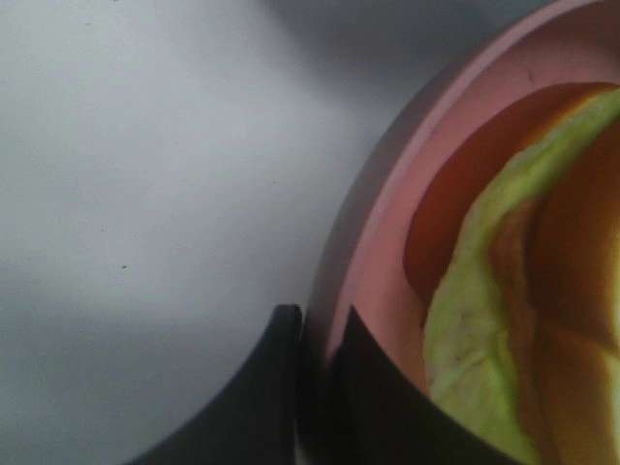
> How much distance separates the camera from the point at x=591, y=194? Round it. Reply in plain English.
That's 11 cm.
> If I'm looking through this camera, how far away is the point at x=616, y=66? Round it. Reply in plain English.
Roughly 15 cm from the viewpoint.
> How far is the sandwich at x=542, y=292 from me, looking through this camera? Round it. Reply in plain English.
Depth: 12 cm.
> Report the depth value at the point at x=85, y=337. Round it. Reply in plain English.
22 cm from the camera.
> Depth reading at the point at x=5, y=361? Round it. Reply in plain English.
It's 20 cm away.
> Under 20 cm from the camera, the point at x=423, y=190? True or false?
True
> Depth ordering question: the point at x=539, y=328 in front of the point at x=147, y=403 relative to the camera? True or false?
True
